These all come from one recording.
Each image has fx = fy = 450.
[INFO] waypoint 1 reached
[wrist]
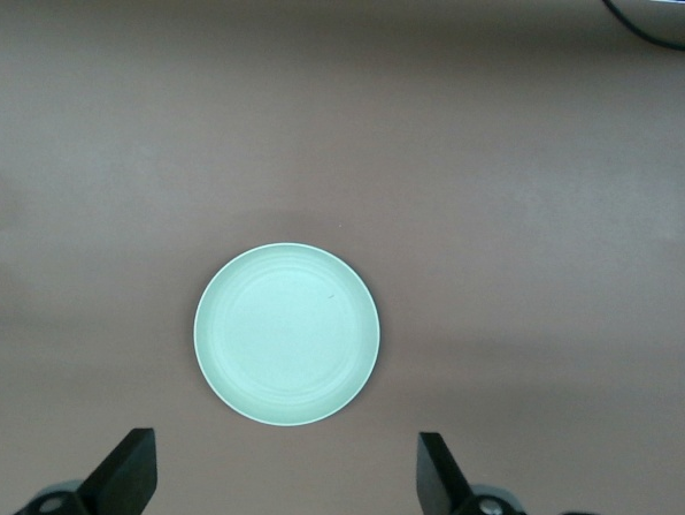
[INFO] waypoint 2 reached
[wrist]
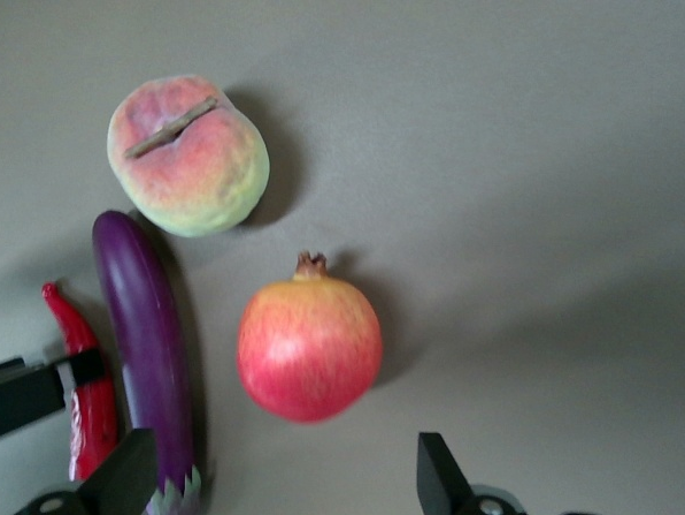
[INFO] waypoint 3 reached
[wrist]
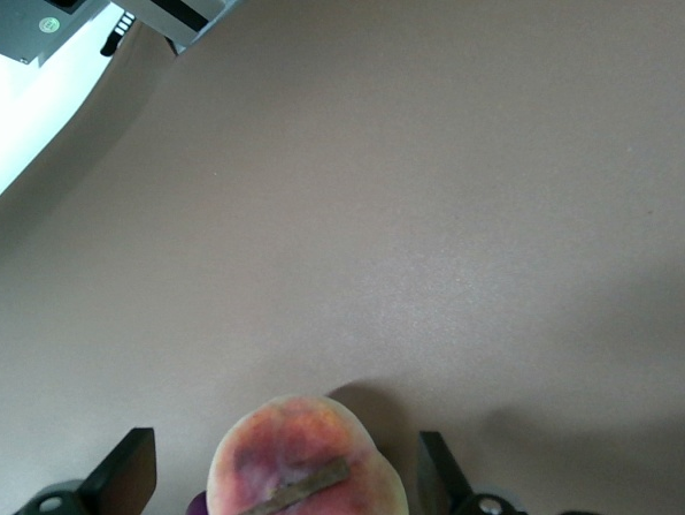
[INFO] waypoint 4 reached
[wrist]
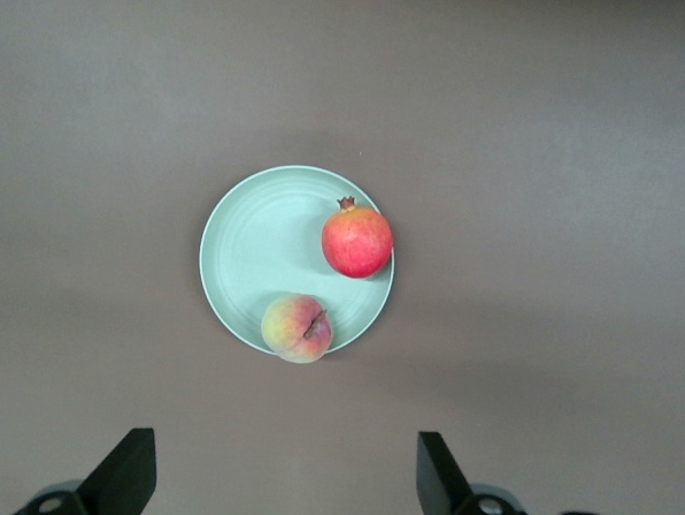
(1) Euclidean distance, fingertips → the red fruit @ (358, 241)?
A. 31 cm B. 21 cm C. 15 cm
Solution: A.
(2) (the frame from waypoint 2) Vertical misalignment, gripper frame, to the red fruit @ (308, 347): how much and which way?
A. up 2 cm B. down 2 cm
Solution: A.
